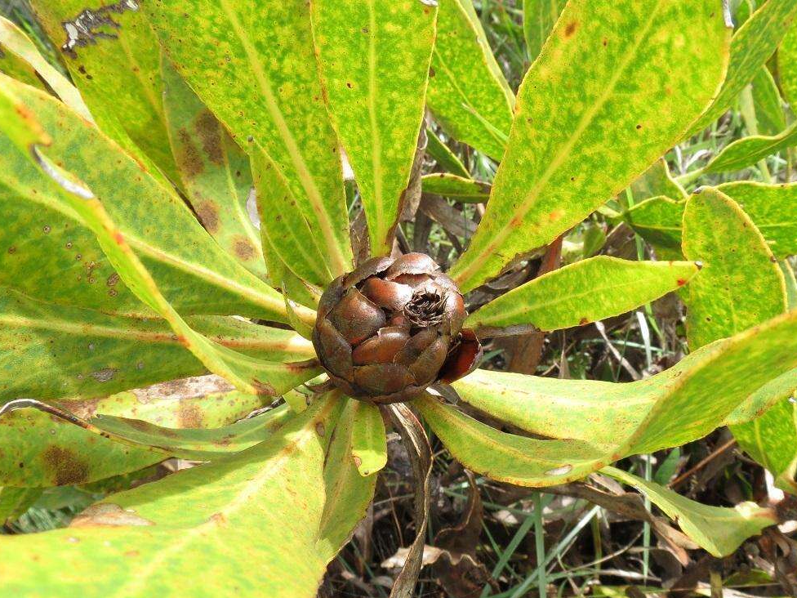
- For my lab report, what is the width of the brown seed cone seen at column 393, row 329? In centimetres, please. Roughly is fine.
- 4 centimetres
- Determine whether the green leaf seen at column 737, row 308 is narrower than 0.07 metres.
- Yes
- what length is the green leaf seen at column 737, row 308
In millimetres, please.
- 86 millimetres
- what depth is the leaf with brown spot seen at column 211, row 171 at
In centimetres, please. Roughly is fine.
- 34 centimetres
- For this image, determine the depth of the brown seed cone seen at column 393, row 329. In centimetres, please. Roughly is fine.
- 28 centimetres
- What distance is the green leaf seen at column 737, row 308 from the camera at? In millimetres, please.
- 315 millimetres
